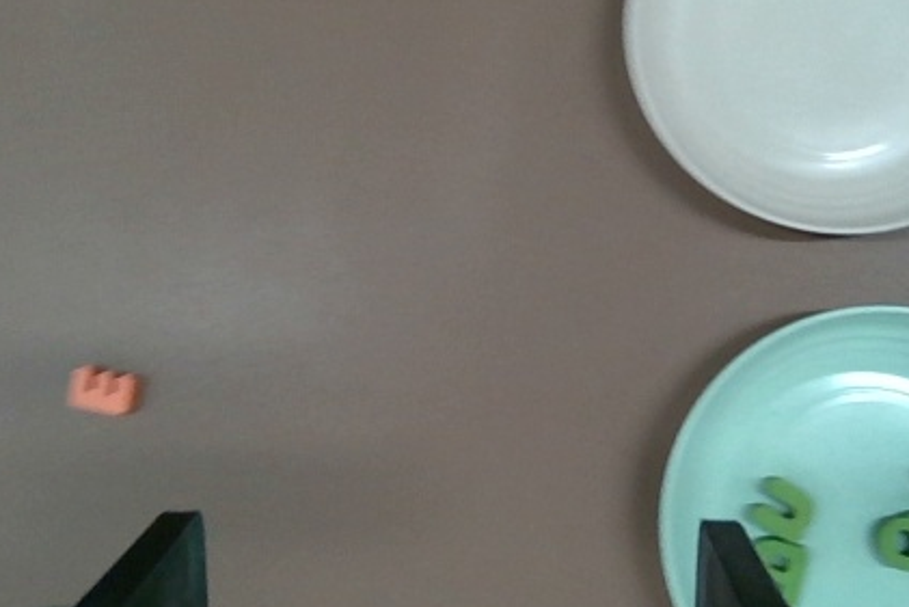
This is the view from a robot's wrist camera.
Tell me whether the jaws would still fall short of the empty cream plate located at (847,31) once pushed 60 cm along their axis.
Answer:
no
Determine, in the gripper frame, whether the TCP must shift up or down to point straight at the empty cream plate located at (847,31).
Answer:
up
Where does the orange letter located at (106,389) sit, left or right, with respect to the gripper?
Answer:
left
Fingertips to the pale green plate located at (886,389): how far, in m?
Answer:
0.294 m
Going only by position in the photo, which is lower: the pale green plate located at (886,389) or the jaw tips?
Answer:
the jaw tips
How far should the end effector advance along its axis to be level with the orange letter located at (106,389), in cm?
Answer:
26.0 cm
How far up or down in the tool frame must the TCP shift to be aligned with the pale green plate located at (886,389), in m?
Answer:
down by 0.027 m
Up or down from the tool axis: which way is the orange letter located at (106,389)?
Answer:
down
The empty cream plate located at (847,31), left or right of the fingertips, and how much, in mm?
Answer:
right by 178 mm
